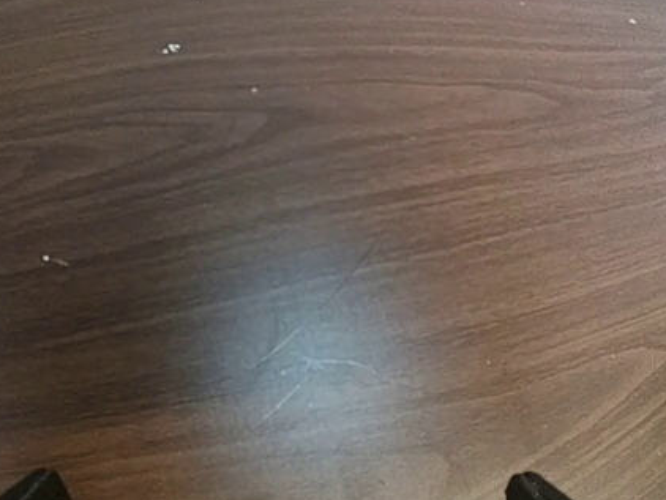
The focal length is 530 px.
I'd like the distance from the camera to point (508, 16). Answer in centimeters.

36.7 centimeters.

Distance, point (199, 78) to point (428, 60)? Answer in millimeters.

147 millimeters.

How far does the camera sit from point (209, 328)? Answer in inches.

9.4 inches.

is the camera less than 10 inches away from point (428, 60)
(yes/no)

No.

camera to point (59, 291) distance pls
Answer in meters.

0.225 meters.

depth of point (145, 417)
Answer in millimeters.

217 millimeters.

